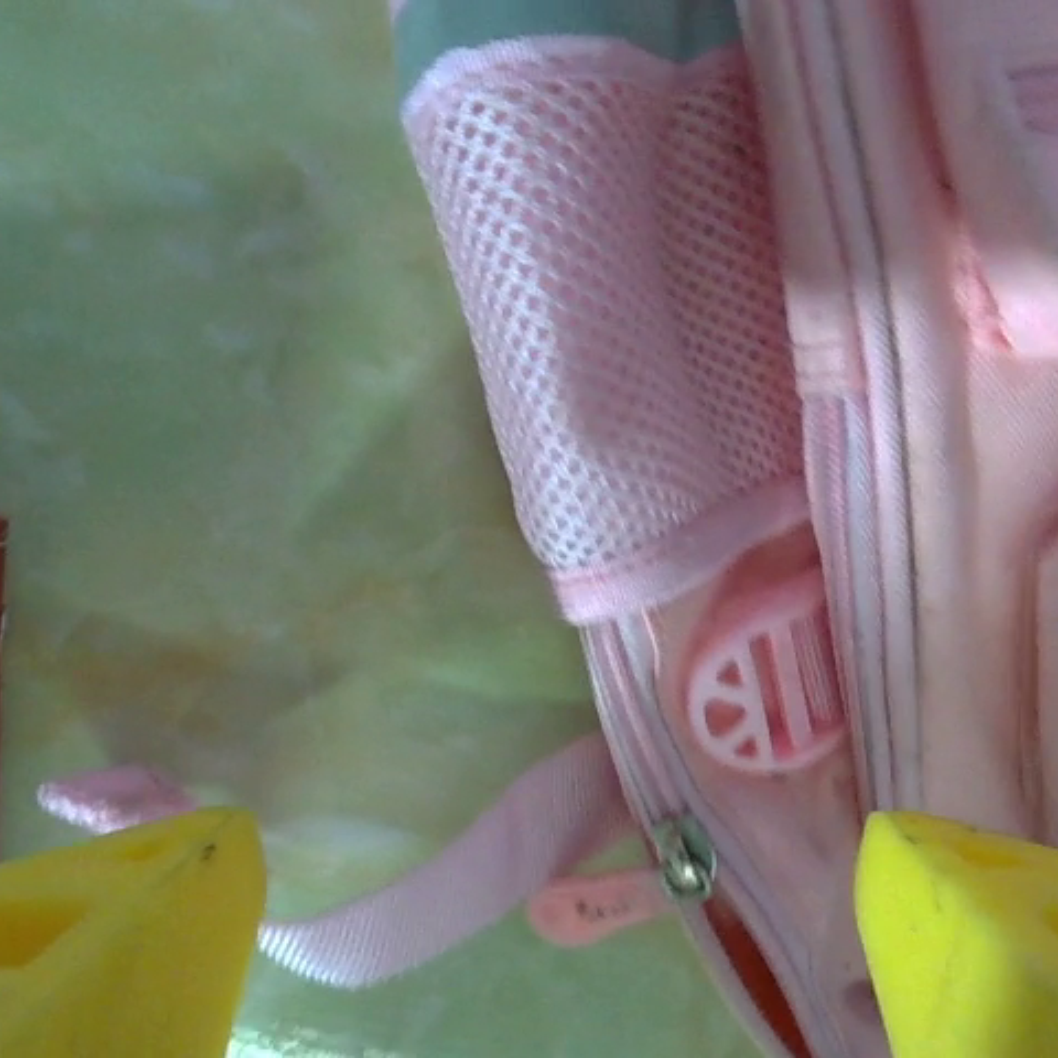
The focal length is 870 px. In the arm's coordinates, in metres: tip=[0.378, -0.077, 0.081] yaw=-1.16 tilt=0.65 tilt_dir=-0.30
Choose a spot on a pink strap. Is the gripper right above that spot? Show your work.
Pink strap: pixel (417, 882)
Spot straight below the gripper: (398, 682)
Offset right in the image ≈ 0.001 m
Offset up in the image ≈ -0.032 m
Image right, in the arm's axes = (cos(yaw), sin(yaw)) = (cos(-1.16), sin(-1.16)) = (0.399, -0.917)
Image up, in the arm's axes = (-sin(yaw), cos(yaw)) = (0.917, 0.399)
Move = offset right · image right + offset up · image up = 0.001 · (0.399, -0.917) + (-0.032) · (0.917, 0.399) = (-0.029, -0.014) m
Goal = tip + move = (0.378, -0.077) + (-0.029, -0.014) = (0.349, -0.091) m
Distance to move = √((-0.029)² + (-0.014)²) = 0.032 m
Lined up (within 0.02 m)? 0.032 ≥ 0.02, so no
